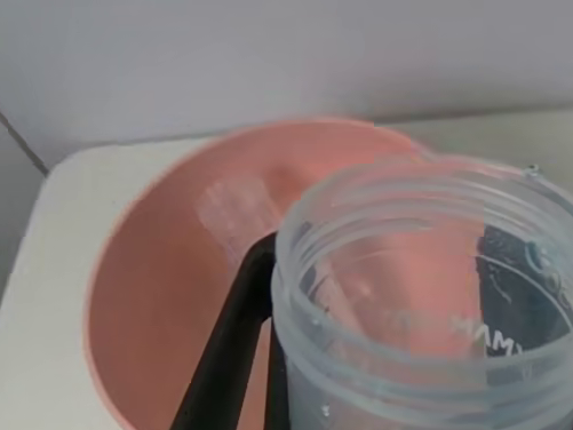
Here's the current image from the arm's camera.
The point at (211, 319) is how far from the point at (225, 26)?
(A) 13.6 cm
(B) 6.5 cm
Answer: (A) 13.6 cm
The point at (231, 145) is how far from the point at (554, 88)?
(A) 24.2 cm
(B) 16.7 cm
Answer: (B) 16.7 cm
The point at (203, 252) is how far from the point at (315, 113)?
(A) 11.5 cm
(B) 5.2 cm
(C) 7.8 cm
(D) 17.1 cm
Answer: (A) 11.5 cm
